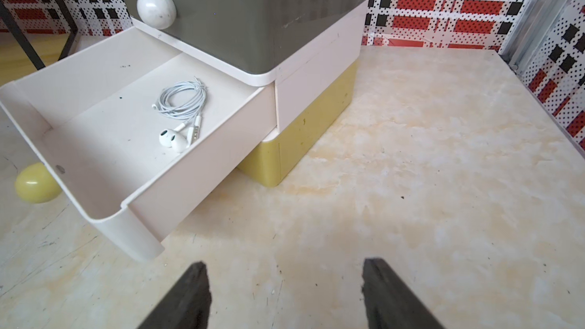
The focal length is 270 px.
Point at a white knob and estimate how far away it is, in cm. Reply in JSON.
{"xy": [156, 8], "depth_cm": 21.2}
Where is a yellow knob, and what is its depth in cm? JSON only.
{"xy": [38, 187], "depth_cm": 19.7}
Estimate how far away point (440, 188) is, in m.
0.313
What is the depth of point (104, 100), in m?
0.305
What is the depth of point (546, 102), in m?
0.458
